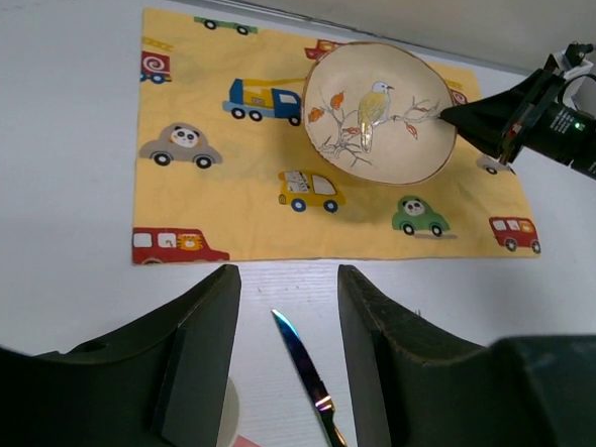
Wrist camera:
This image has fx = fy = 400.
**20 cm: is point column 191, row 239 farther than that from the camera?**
yes

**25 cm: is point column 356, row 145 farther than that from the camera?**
yes

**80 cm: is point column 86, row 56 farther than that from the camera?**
no

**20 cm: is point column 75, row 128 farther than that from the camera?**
yes

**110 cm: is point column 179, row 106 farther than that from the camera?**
no

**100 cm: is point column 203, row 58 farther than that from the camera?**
no

